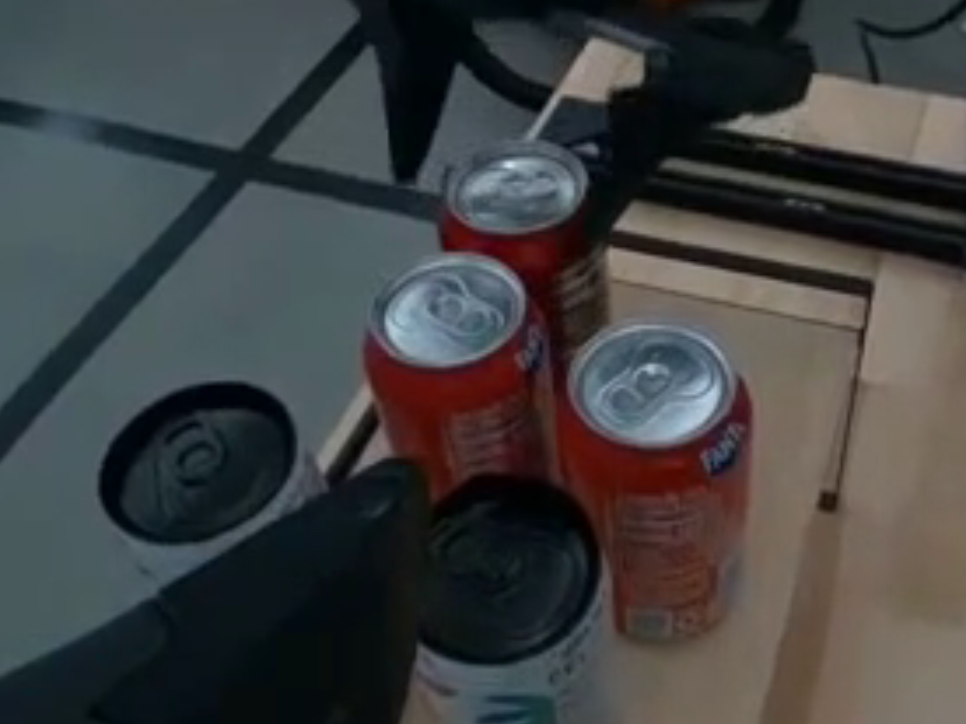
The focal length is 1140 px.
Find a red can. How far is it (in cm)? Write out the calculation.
Location: (453, 348)
Opposite edges: (373, 392), (544, 353)
Apparent size = √((544 − 373)² + (392 − 353)²) = 175 px
Actual size ≈ 5.9 cm
Depth = focal length × actual size ÷ apparent size = 1140 × 5.9 ÷ 175 = 38.4 cm
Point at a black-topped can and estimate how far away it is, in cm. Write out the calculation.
Location: (204, 470)
Opposite edges: (112, 522), (293, 416)
Apparent size = √((293 − 112)² + (522 − 416)²) = 210 px
Actual size ≈ 5.4 cm
Depth = focal length × actual size ÷ apparent size = 1140 × 5.4 ÷ 210 = 29.3 cm
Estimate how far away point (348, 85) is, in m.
2.39
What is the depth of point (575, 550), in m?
0.29
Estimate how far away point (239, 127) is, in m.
2.31
